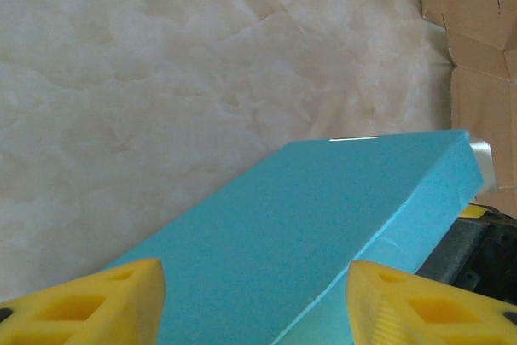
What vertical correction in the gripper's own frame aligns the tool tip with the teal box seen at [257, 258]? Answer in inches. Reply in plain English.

In the gripper's frame, the vertical correction needed to align with the teal box seen at [257, 258] is 1.0 in down.

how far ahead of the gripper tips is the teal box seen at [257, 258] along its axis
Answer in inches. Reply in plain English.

Projected onto the approach axis, the distance from the fingertips to the teal box seen at [257, 258] comes to 1.4 in.

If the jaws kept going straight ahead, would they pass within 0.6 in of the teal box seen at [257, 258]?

no

